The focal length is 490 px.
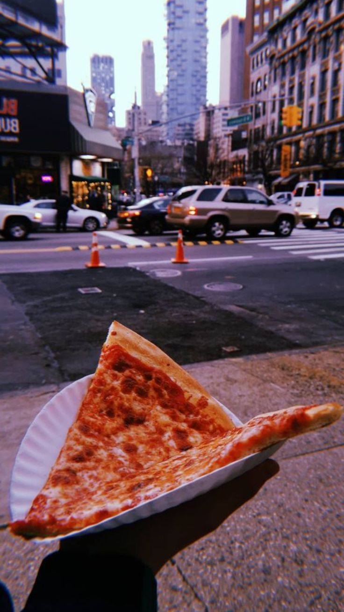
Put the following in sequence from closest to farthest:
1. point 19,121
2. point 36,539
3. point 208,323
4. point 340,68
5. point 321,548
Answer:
point 36,539 < point 321,548 < point 208,323 < point 19,121 < point 340,68

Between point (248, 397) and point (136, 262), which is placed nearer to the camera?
point (248, 397)

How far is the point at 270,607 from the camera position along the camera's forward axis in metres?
1.98

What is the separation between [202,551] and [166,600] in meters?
0.32

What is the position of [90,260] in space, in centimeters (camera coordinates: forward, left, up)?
(1306, 216, 121)

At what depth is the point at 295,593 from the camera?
6.73ft

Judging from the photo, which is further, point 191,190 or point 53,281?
point 191,190

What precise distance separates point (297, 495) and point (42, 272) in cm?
930

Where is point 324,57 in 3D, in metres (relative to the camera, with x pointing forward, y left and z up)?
(55.41, -17.16, 27.88)

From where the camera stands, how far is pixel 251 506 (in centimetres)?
264

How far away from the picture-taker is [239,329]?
6492 millimetres

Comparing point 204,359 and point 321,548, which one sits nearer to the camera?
point 321,548

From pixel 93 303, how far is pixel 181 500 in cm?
727

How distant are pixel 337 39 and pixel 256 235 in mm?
44037

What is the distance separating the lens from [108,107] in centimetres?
3606

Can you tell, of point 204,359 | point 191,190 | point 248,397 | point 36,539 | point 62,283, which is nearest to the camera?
point 36,539

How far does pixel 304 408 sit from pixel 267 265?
11930mm

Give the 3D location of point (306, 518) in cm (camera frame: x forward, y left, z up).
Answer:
(253, -69, -109)

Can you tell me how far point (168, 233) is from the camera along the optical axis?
22.1m

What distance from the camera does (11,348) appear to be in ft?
18.3

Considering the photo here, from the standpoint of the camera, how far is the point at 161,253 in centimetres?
1462

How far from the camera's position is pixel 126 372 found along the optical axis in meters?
1.19

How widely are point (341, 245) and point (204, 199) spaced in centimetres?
518
